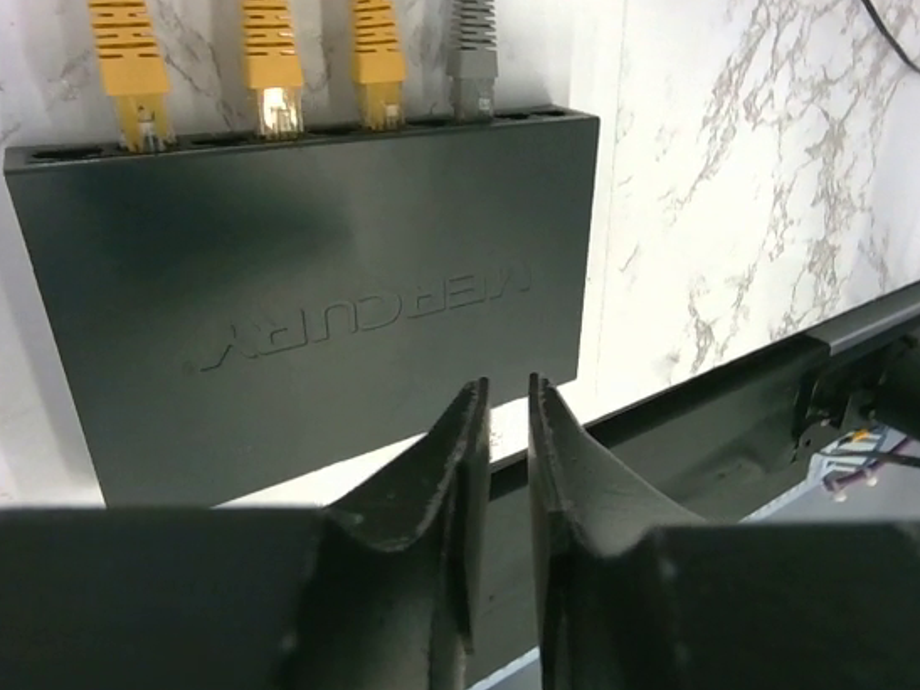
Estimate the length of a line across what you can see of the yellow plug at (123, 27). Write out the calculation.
Actual size: about 1.1 cm
Opposite edges: (95, 35), (148, 20)
Apparent size = sqrt((148 - 95)^2 + (35 - 20)^2) = 55 px
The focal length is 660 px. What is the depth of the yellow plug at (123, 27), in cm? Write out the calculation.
Depth = focal length * actual size / apparent size = 660 * 1.1 / 55 = 13.2 cm
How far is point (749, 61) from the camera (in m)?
0.278
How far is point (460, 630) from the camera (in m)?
0.110
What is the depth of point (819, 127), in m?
0.325
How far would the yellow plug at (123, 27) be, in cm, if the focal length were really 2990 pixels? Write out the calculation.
Depth = focal length * actual size / apparent size = 2990 * 1.1 / 55 = 59.8 cm
